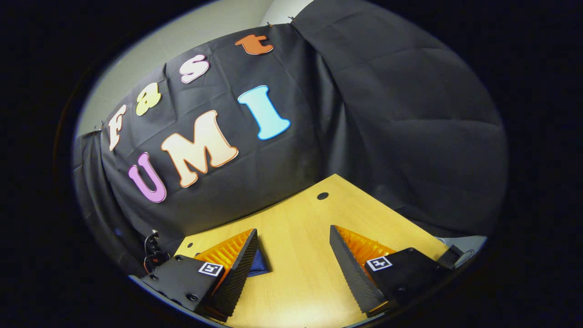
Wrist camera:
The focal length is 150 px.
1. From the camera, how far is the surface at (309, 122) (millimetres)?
711 millimetres
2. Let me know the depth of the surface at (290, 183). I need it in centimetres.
76.0 centimetres
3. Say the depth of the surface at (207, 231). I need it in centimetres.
73.5 centimetres
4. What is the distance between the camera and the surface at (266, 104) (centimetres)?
64.8 centimetres
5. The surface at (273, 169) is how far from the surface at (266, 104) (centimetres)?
37.2 centimetres
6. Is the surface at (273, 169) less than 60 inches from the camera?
yes
